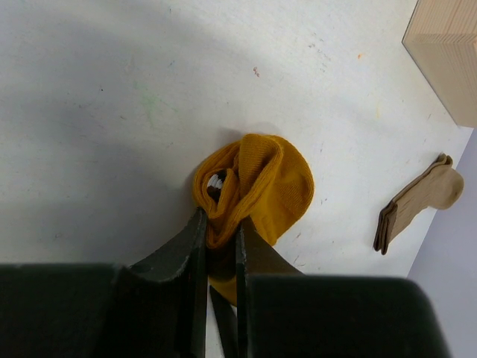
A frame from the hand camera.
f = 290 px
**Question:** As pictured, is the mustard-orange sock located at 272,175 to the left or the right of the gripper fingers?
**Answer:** right

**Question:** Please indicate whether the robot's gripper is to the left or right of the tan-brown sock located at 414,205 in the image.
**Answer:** left

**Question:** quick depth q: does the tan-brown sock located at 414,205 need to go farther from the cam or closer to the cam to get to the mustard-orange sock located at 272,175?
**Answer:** closer

